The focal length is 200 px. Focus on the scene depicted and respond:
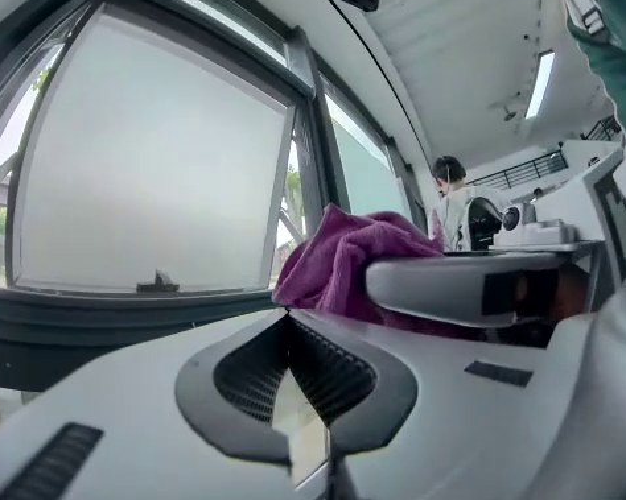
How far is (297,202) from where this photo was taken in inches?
26.99

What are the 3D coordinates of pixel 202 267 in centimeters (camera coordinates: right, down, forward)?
(-31.2, 5.8, 52.2)

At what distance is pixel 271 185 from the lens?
675 millimetres

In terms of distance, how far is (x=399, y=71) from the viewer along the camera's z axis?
1.350m

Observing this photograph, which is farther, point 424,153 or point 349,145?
point 424,153

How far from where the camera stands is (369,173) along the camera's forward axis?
4.042ft

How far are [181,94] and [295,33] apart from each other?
3.034ft

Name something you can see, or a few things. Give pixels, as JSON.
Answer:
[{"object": "cloth", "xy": [353, 260]}]

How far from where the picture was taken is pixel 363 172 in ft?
3.784

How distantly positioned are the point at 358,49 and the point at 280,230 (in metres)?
1.349

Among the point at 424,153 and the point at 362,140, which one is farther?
the point at 424,153

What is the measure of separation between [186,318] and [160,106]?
0.514 metres

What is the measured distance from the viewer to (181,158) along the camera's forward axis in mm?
416

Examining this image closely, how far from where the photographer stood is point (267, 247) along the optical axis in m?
0.707

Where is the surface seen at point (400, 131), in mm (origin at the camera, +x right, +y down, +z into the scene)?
(1022, -1278, 1914)

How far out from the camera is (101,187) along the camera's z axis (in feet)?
0.920

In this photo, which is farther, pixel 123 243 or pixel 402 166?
pixel 402 166

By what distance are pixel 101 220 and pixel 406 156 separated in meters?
3.054
